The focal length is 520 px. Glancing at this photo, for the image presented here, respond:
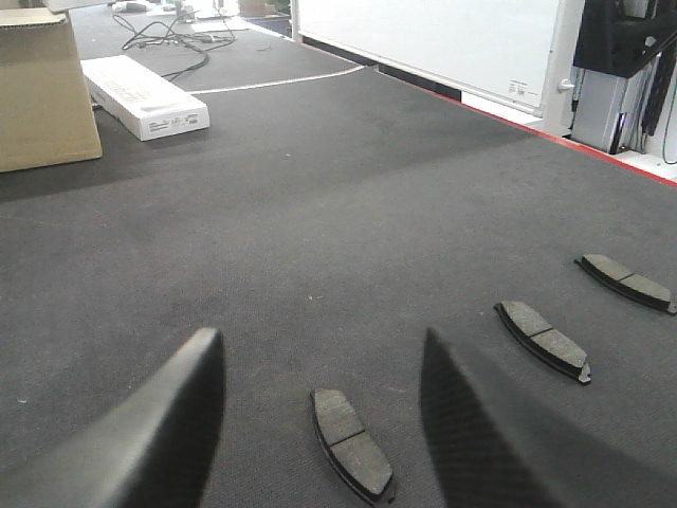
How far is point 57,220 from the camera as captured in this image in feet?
2.369

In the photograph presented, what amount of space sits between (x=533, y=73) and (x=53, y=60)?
33.68 inches

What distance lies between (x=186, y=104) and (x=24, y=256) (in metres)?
0.498

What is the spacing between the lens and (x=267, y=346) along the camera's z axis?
497 millimetres

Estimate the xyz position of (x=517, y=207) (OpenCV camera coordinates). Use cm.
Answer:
(27.3, -3.5, 74.1)

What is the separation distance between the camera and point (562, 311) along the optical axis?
540 mm

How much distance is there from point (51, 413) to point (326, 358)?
0.234 meters

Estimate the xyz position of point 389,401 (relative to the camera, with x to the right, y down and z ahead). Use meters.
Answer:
(0.054, 0.142, 0.439)

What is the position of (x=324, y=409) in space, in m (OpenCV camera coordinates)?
(-0.001, 0.141, 0.418)

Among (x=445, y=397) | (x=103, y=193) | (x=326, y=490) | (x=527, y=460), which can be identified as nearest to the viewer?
(x=527, y=460)

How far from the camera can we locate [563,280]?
58.5cm

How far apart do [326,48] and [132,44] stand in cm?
66.8

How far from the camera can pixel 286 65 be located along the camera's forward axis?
1.526 metres

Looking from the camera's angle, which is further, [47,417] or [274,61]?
[274,61]

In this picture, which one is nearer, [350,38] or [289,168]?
[289,168]

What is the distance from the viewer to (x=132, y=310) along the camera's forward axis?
0.549 meters

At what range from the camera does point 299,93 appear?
49.81 inches

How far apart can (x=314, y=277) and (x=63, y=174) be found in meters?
0.511

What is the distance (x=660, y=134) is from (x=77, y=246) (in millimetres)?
1573

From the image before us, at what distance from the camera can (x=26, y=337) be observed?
1.688ft

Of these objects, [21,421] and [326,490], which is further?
[21,421]

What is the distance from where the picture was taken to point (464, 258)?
0.627m

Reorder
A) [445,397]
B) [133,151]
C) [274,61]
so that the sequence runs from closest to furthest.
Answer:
[445,397] → [133,151] → [274,61]
